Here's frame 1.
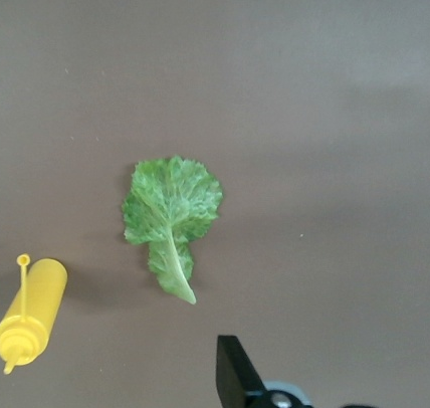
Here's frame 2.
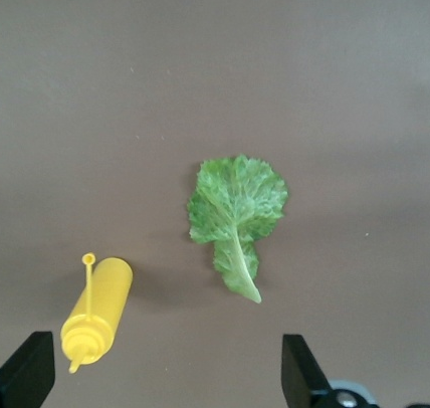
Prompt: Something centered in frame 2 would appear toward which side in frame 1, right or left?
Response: left

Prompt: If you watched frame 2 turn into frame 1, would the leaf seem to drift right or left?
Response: left

